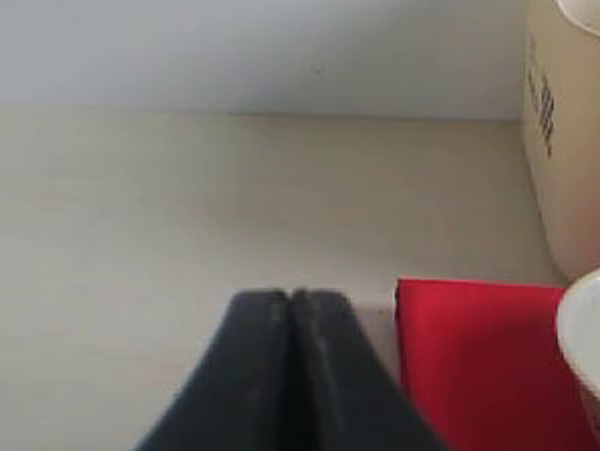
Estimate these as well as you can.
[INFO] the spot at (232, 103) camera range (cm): 70
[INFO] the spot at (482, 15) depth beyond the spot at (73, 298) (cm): 14
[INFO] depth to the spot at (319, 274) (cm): 53
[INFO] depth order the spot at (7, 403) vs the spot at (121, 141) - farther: spot at (121, 141)
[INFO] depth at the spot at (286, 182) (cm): 62
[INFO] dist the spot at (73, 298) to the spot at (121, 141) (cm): 18
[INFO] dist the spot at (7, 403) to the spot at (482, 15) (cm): 39
